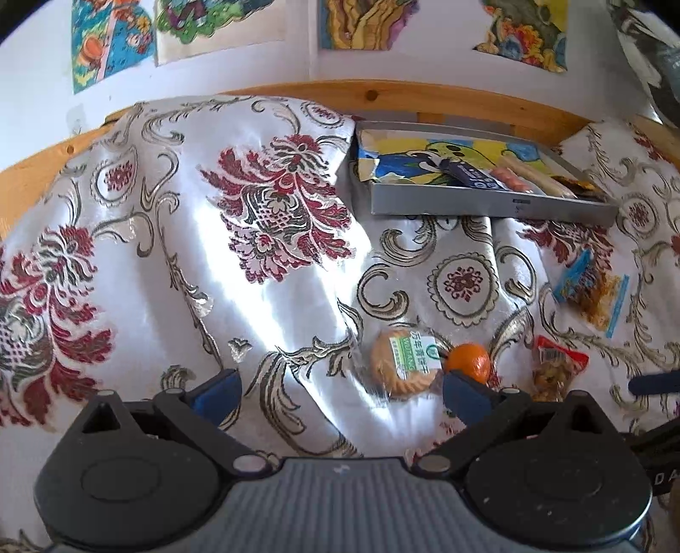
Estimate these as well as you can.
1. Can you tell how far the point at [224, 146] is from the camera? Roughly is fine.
29 cm
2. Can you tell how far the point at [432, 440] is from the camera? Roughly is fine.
19 cm
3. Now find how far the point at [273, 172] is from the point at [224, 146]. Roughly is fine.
6 cm
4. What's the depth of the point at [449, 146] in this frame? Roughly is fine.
47 cm
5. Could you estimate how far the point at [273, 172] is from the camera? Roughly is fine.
30 cm
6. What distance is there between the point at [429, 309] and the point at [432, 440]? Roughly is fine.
11 cm
